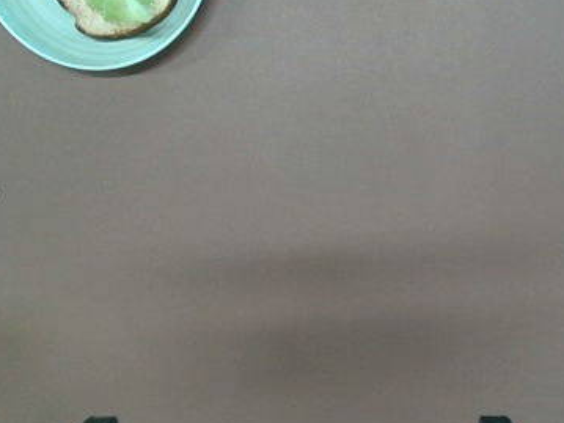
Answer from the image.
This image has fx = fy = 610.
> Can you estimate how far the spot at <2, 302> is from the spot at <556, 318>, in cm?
50.9
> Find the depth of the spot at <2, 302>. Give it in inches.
23.3
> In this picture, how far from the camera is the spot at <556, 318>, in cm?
52.5
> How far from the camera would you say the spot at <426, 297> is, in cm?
53.8
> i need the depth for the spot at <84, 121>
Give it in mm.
554
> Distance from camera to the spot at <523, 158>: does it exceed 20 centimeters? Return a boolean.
True
